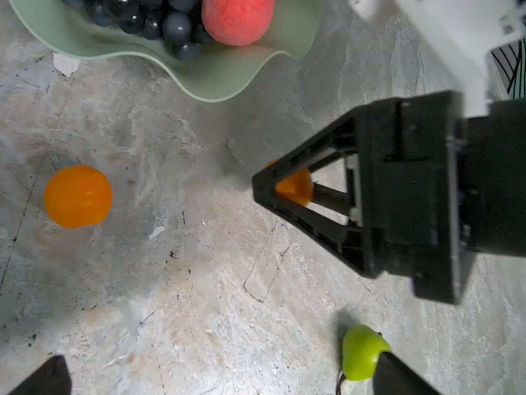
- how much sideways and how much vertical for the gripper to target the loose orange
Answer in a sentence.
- The horizontal and vertical correction to target the loose orange is 6.9 centimeters left and 1.4 centimeters up.
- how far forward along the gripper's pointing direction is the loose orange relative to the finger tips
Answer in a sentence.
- The remaining forward travel before the fingers are even with the loose orange is 7.6 centimeters.
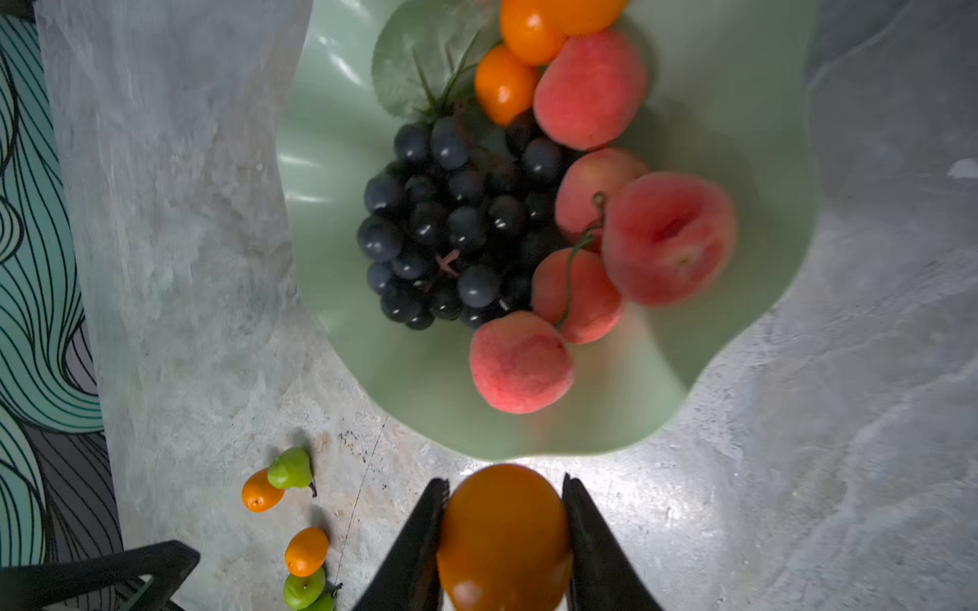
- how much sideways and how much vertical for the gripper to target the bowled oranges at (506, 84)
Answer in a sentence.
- The horizontal and vertical correction to target the bowled oranges at (506, 84) is 0.4 centimeters right and 10.0 centimeters up.
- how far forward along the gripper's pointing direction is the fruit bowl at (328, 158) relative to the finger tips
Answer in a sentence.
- The remaining forward travel before the fingers are even with the fruit bowl at (328, 158) is 13.4 centimeters.
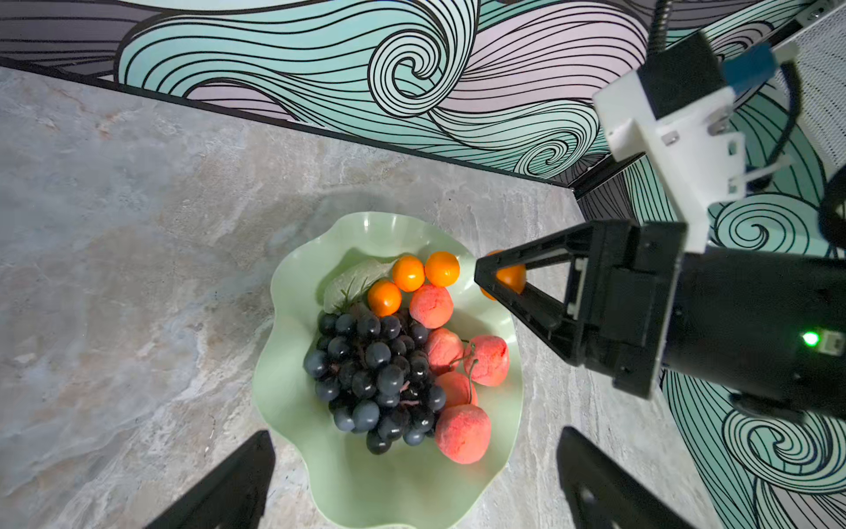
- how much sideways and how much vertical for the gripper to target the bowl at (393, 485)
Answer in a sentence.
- The horizontal and vertical correction to target the bowl at (393, 485) is 1.4 centimeters left and 12.5 centimeters down.
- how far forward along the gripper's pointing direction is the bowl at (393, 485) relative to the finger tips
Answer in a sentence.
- The remaining forward travel before the fingers are even with the bowl at (393, 485) is 5.9 centimeters.
